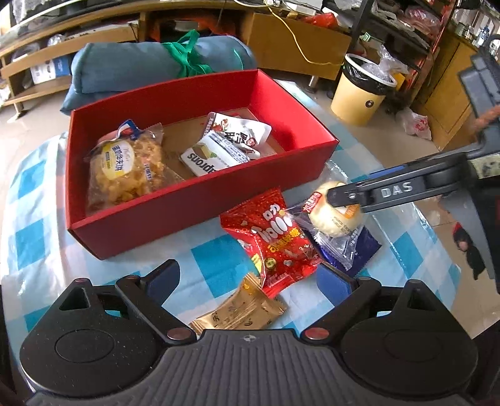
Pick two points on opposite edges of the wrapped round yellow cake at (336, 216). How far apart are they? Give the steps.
Physical size: about 5.4 cm
Edge pixels: (317, 188), (349, 234)
Size in pixels = sqrt((349 - 317)^2 + (234 - 188)^2) = 56 px
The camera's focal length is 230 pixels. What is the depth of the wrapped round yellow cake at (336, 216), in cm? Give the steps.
Distance = focal length * physical size / size in pixels = 230 * 5.4 / 56 = 22.2 cm
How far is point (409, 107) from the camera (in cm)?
106.6
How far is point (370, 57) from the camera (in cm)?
86.8
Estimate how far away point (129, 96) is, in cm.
24.3
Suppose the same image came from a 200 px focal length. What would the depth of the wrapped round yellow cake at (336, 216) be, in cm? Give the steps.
Distance = focal length * physical size / size in pixels = 200 * 5.4 / 56 = 19.3 cm
